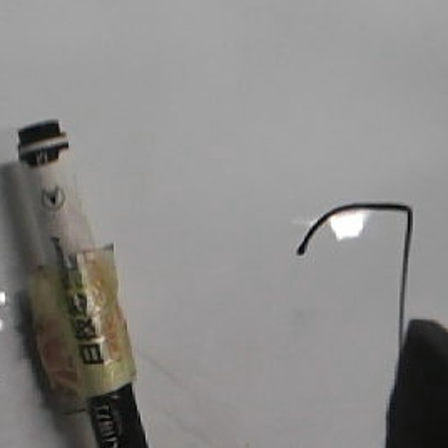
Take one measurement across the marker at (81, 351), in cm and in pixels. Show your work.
True span ≈ 2.7 cm
Endpoints: (42, 359), (129, 342)
Span in the image = √((129 − 42)² + (359 − 342)²) = 89 px
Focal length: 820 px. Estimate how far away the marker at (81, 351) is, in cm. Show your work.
Distance from the camera = focal length × true span ÷ span in the image = 820 × 2.7 ÷ 89 = 24.9 cm
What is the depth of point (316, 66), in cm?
32.9
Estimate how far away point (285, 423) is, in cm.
29.7
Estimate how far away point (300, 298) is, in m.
0.31
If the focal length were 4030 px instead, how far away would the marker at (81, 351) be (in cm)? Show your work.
Distance from the camera = focal length × true span ÷ span in the image = 4030 × 2.7 ÷ 89 = 122.3 cm
